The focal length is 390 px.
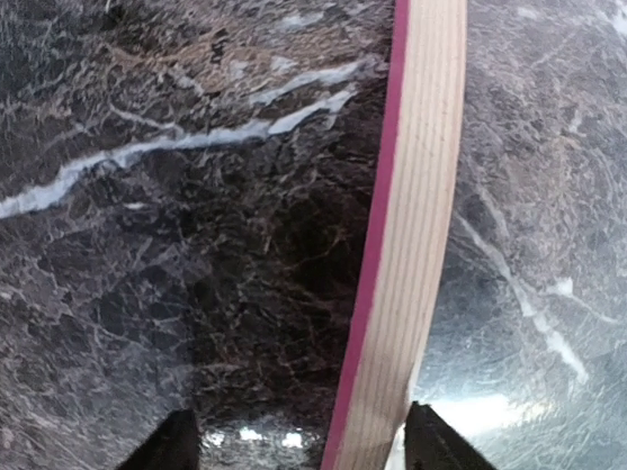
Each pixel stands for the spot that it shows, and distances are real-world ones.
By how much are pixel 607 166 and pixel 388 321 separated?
0.096 metres

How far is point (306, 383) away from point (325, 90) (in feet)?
0.278

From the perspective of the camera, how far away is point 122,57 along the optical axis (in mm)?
100

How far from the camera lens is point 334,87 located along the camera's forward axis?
0.339 ft

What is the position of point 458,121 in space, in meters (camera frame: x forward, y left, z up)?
(0.104, -0.042, 0.032)

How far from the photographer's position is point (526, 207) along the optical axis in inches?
4.23

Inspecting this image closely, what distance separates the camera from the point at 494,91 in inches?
4.13

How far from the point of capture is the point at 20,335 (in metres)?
0.105

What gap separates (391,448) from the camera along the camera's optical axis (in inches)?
4.18

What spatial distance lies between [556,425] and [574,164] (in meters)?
0.094

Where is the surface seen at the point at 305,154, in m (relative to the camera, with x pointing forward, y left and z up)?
(0.104, 0.002, 0.022)

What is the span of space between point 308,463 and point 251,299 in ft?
0.193

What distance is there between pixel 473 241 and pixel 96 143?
0.117 metres

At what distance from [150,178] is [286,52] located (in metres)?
0.053

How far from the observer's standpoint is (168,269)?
0.105 metres

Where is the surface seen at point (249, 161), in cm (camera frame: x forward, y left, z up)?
(10.4, 1.8, 2.0)

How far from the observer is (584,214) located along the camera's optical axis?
0.356 ft

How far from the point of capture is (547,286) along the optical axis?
4.31 inches
